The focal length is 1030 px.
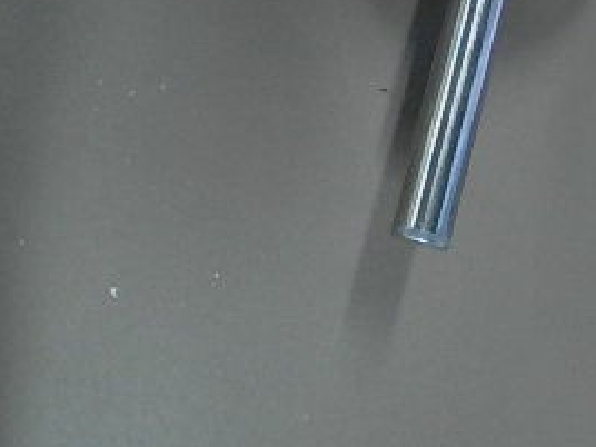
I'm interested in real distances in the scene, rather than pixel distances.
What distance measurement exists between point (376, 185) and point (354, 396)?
7.8 centimetres

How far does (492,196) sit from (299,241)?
7.4cm

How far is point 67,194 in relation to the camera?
0.364 m

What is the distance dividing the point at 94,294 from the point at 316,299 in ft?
0.265

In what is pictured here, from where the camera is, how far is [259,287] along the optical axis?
377mm

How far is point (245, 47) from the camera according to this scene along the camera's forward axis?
367 millimetres

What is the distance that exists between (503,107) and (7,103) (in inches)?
7.11

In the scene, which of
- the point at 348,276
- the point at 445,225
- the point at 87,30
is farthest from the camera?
the point at 348,276

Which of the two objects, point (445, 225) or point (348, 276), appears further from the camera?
point (348, 276)

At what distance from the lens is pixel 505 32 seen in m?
0.380

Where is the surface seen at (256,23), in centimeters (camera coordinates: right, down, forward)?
(-1.5, -7.2, 36.6)

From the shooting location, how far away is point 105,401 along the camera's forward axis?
374 millimetres

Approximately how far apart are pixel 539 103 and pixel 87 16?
0.169 metres

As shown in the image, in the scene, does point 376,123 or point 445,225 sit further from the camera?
point 376,123

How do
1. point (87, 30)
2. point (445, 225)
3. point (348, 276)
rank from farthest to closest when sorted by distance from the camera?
1. point (348, 276)
2. point (87, 30)
3. point (445, 225)

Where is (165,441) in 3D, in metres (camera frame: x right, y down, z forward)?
(-0.048, 0.079, 0.378)

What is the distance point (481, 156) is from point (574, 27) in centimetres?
5.9

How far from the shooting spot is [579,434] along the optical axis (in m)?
0.400

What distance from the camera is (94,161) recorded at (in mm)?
364

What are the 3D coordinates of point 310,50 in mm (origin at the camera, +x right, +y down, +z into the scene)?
(4, -63, 370)

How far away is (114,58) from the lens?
0.361 m

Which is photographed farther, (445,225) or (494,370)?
(494,370)

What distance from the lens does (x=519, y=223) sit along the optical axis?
1.275ft
